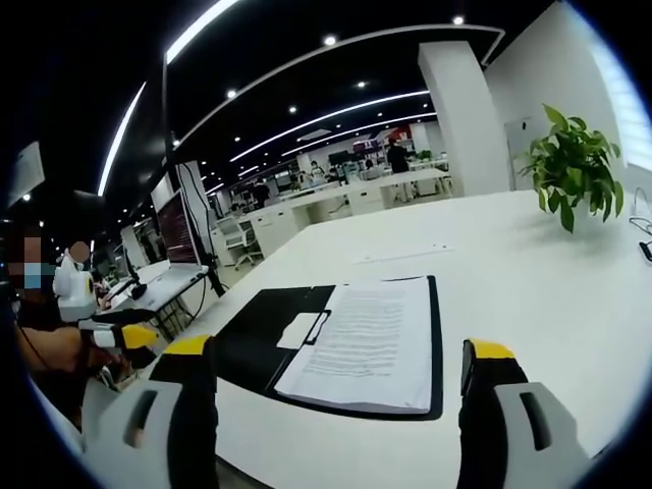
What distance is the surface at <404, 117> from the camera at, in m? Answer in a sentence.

Its depth is about 5.42 m.

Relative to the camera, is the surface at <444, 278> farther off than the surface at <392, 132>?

No

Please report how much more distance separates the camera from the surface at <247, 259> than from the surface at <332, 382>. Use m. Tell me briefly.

Looks like 3.15 m.

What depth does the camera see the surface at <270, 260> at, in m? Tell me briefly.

Approximately 0.89 m.

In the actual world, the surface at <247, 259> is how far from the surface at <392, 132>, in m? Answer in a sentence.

I get 5.47 m.

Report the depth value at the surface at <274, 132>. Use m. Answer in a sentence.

The depth is 4.85 m.

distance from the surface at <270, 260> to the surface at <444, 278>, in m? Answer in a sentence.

It's about 0.70 m.

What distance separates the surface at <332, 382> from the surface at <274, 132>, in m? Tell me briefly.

Looks like 5.81 m.

